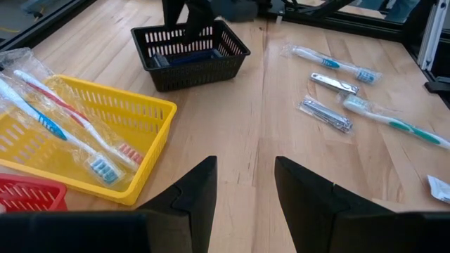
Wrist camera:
Is the yellow basket near x=138, y=114 less than 10 cm from where the fingers end?
A. Yes B. No
Answer: B
Is the red basket near x=30, y=194 less than 30 cm from where the fingers end?
A. No B. Yes
Answer: B
Is the black basket near x=157, y=39 less than 40 cm from where the fingers end?
A. Yes B. No
Answer: A
